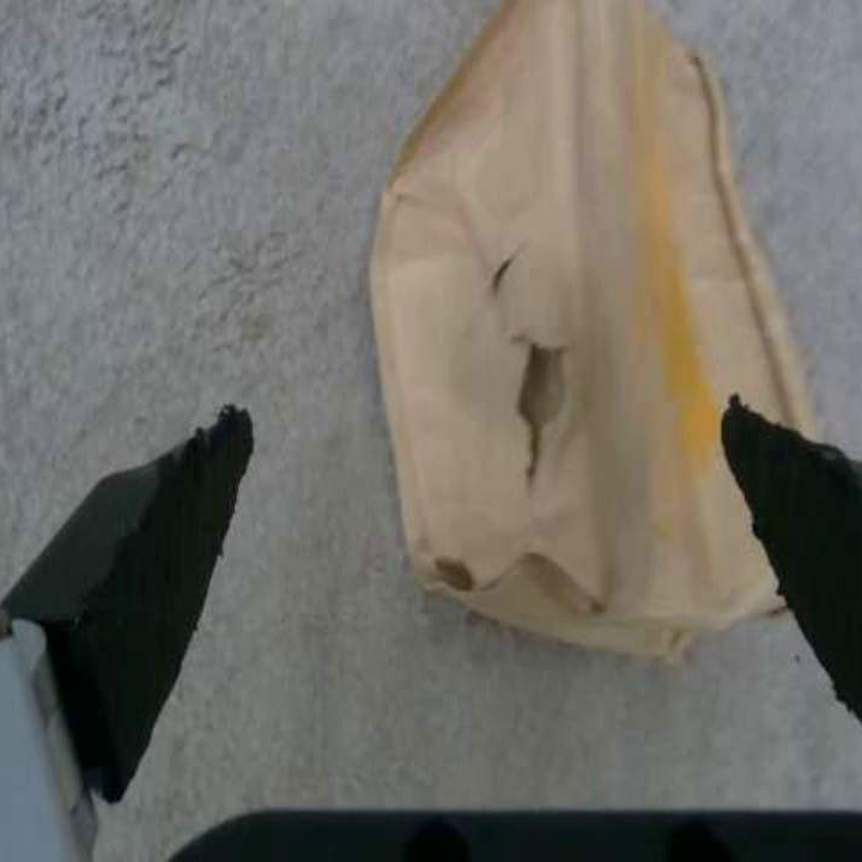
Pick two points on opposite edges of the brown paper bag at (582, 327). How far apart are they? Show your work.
Physical size ~ 12.3 cm
Edges: (380, 358), (775, 299)
Apparent size = sqrt((775 - 380)**2 + (358 - 299)**2) = 399 px
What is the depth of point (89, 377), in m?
0.20
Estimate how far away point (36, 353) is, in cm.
19.6
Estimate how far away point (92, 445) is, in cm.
19.4
